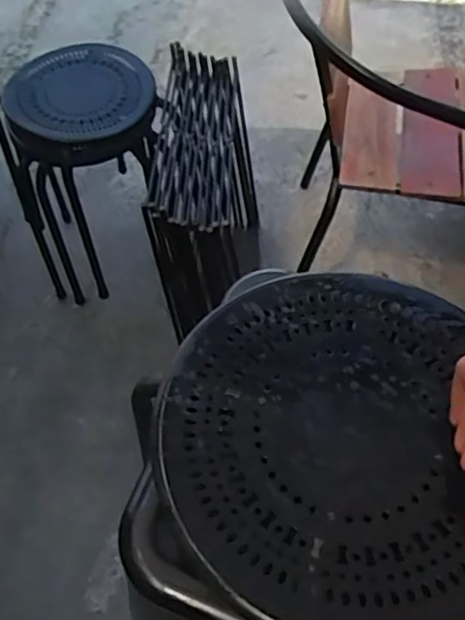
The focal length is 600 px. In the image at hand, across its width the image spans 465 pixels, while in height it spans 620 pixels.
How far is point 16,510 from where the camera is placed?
115.1 cm

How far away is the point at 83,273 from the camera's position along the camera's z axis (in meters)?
1.419

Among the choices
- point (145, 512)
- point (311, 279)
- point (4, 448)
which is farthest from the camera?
point (4, 448)

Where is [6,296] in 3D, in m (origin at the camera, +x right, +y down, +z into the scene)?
(-0.550, -0.033, 1.430)

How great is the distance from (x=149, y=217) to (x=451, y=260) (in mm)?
904

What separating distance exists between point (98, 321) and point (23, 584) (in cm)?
57.9

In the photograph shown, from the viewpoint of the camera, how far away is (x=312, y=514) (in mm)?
411

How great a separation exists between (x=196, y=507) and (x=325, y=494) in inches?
3.52

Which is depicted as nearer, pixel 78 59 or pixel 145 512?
pixel 145 512

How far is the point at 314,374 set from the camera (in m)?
0.473

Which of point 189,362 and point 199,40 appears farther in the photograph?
point 199,40

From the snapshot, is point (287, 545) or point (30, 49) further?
point (30, 49)

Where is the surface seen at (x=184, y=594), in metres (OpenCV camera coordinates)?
(-0.033, 0.192, 0.409)

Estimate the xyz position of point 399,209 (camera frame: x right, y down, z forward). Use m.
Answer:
(0.441, -0.268, 1.601)

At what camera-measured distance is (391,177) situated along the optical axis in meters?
1.115

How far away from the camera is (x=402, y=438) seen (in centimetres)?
44.0

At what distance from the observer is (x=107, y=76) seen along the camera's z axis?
1118 millimetres

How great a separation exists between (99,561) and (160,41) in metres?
1.993

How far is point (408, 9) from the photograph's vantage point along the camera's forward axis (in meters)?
2.458

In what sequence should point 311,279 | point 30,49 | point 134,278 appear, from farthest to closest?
point 30,49 → point 134,278 → point 311,279

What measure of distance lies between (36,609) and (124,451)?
33.0cm

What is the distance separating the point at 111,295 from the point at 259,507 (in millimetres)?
1075

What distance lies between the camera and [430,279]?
1519 millimetres
